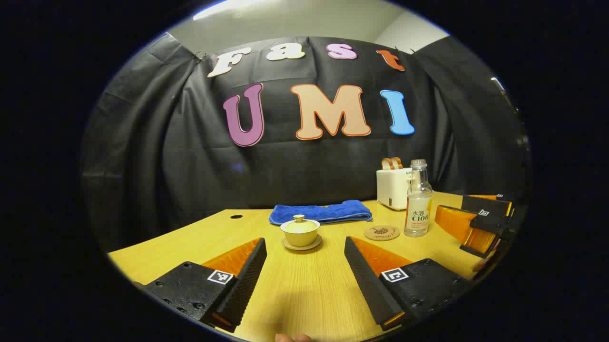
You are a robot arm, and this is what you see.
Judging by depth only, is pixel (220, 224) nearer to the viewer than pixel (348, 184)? Yes.
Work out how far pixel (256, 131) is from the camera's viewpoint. 601 millimeters.
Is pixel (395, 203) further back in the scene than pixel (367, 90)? No.
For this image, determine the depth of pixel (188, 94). 588 millimeters.
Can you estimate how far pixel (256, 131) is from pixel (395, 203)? 628 millimeters.
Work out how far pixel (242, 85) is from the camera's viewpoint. 636 millimeters.
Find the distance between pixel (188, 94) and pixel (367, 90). 1009 millimeters.
